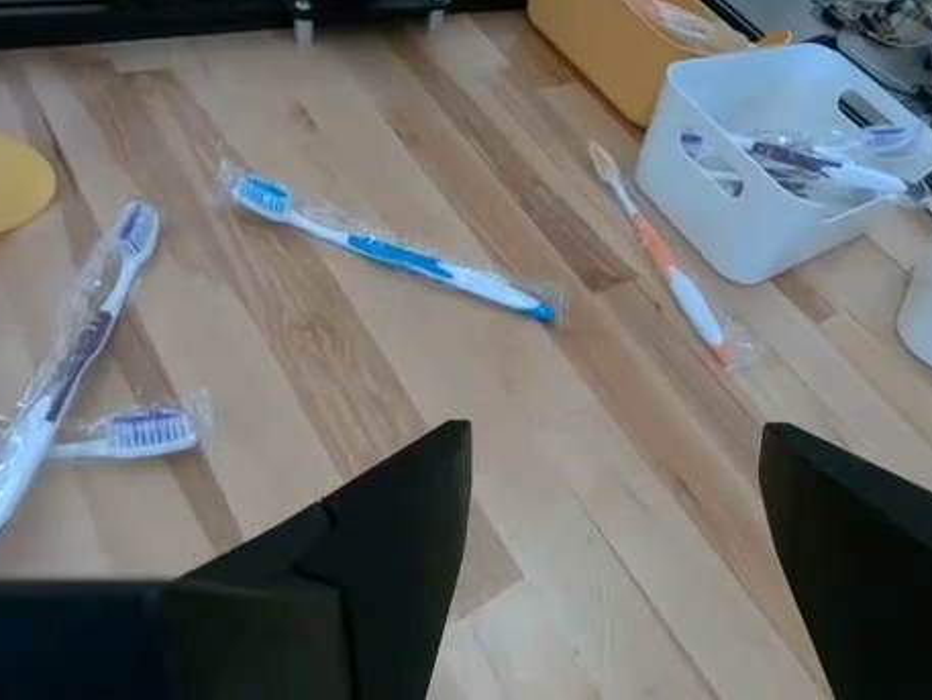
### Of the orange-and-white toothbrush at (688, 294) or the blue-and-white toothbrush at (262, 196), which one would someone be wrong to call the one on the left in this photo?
the orange-and-white toothbrush

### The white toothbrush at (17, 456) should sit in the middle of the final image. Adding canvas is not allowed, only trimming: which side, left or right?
right

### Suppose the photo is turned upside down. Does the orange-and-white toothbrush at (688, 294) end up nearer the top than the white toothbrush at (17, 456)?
no

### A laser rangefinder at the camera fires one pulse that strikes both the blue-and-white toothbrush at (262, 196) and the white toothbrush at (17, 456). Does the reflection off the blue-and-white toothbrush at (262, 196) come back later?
yes

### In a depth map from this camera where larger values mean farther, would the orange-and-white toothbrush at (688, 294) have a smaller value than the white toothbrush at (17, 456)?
no

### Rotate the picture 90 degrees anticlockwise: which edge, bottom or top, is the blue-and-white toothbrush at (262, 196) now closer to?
bottom

